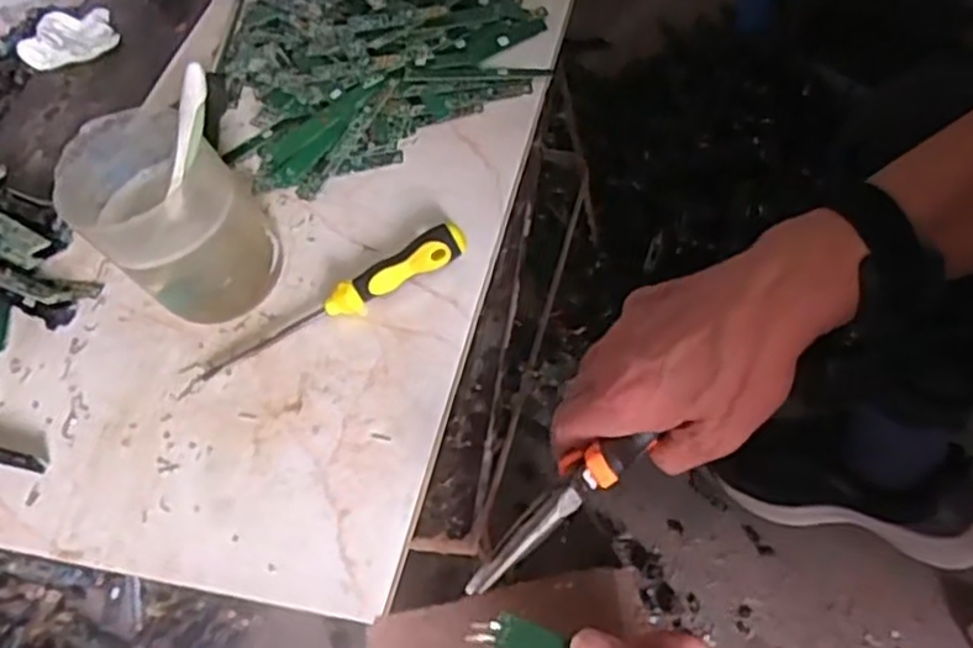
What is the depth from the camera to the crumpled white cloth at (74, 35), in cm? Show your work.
Edge pixels: (16, 52), (113, 27)
Real span across the line of sight: about 8.2 cm
Span in pixels = sqrt((113 - 16)^2 + (52 - 27)^2) = 100 px
Focal length: about 800 px
Depth = focal length * real span / span in pixels = 800 * 8.2 / 100 = 65.6 cm
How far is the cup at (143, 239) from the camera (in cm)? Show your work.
Edge pixels: (81, 128), (262, 302)
Real span across the line of sight: about 14.1 cm
Span in pixels = sqrt((262 - 81)^2 + (302 - 128)^2) = 251 px
Depth = focal length * real span / span in pixels = 800 * 14.1 / 251 = 44.9 cm
